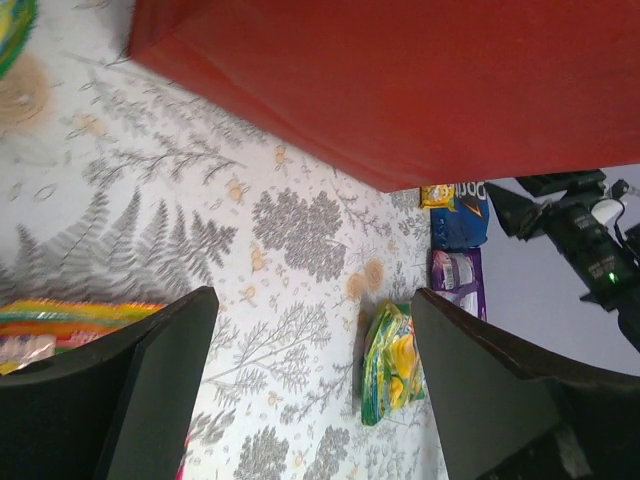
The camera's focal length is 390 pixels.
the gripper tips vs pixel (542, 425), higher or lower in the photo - higher
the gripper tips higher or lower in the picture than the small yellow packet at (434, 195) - lower
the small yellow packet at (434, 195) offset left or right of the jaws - right 16 cm
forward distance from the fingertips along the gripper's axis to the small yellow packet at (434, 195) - 32 cm
